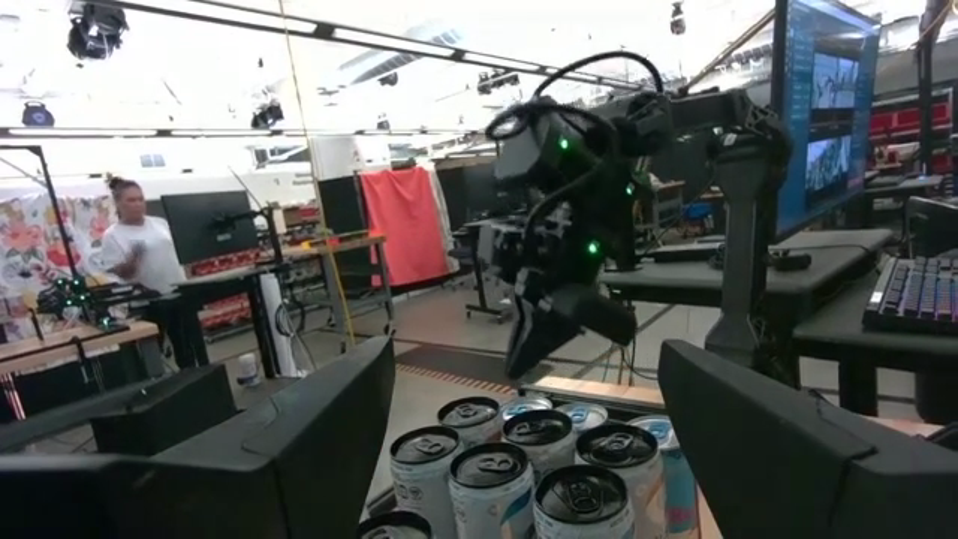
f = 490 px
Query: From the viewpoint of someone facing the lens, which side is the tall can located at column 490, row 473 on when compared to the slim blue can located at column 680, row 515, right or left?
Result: Right
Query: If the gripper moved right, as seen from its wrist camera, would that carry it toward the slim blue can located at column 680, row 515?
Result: Yes
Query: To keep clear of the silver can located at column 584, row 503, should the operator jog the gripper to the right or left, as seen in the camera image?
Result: Left
